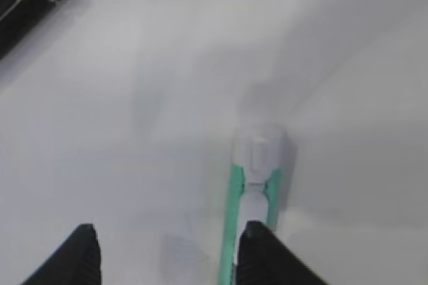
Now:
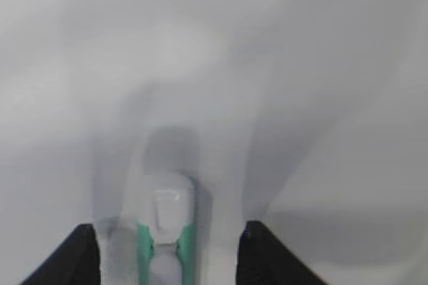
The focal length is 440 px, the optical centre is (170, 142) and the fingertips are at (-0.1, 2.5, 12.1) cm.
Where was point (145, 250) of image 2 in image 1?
[237, 187]
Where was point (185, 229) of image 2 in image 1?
[273, 172]
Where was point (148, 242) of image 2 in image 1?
[240, 181]
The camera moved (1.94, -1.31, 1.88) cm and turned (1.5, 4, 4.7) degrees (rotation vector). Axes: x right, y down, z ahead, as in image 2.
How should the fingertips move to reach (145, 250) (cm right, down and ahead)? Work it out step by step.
In image 1: (237, 187)
Lens distortion: small
Without the rotation = (237, 187) rotated by (-1.5, -4, -4.7) degrees = (210, 194)
Disparity in x = 210 − 145 = 65 px
Pixels from centre = 210 − 170 = 40 px
Depth = (focal length × move right − pixels from centre × move ahead) / disparity = (440 × 1.94 − 40 × 1.88) / 65 = (853.6 − 75.2) / 65 = 778.4 / 65 = 12.0 cm
Right of the camera = (x − centre x) × depth / focal length = (145 − 170) × 12.0 / 440 = -0.7 cm
Down from the camera = (y − centre y) × depth / focal length = (250 − 142) × 12.0 / 440 = 2.9 cm
Offset = (right, down, depth) − fingertips = (-0.7, 2.9, 12.0) − (-0.1, 2.5, 12.1) = (-0.6, 0.4, -0.1) cm
Between the fingers? yes
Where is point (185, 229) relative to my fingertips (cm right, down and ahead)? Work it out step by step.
In image 1: (273, 172)
Lens distortion: small
Without the rotation = (273, 172) rotated by (-1.5, -4, -4.7) degrees = (244, 176)
Disparity in x = 244 − 185 = 59 px
Pixels from centre = 244 − 170 = 74 px
Depth = (focal length × move right − pixels from centre × move ahead) / disparity = (440 × 1.94 − 74 × 1.88) / 59 = (853.6 − 139.12) / 59 = 714.48 / 59 = 12.1 cm
Right of the camera = (x − centre x) × depth / focal length = (185 − 170) × 12.1 / 440 = 0.4 cm
Down from the camera = (y − centre y) × depth / focal length = (229 − 142) × 12.1 / 440 = 2.4 cm
Offset = (right, down, depth) − fingertips = (0.4, 2.4, 12.1) − (-0.1, 2.5, 12.1) = (0.5, -0.1, 0.0) cm
Between the fingers? yes
